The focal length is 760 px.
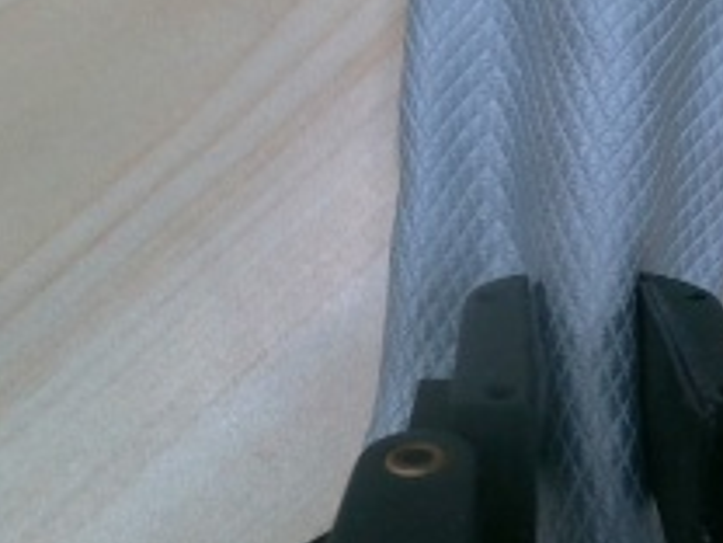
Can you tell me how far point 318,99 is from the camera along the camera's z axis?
0.450 ft

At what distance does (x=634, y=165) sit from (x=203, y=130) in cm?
7.5

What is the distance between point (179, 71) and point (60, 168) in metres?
0.025

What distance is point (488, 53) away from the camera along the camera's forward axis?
11.2cm

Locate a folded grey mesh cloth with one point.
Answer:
[575,137]

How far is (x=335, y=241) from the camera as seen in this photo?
129 mm

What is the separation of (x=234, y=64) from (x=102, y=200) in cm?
3.2

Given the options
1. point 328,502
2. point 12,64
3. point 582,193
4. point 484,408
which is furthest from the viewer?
point 12,64

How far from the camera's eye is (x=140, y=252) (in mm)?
130

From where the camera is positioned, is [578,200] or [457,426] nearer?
[457,426]

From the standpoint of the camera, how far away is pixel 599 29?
0.097 metres

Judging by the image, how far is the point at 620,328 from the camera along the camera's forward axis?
0.091 meters

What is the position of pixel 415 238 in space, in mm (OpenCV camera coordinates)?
(8, -5, 111)

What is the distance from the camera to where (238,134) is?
136mm

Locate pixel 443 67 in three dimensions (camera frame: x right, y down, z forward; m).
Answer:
(0.013, -0.030, 0.114)

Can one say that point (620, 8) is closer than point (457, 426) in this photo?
No

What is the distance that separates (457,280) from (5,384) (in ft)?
0.232

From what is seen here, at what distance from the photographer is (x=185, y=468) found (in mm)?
120
